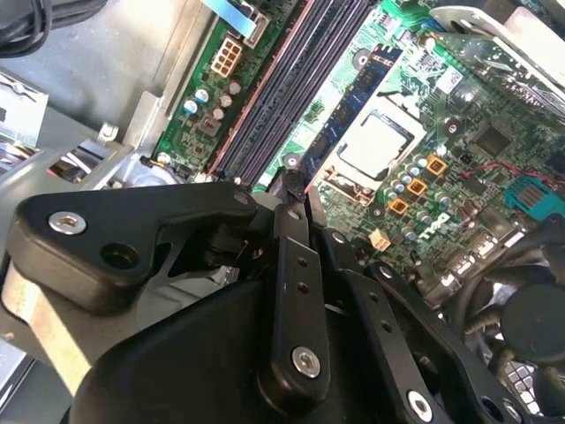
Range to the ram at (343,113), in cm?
14.9
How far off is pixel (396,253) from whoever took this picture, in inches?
10.9
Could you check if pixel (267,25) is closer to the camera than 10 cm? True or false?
False.
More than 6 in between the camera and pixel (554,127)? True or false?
True.
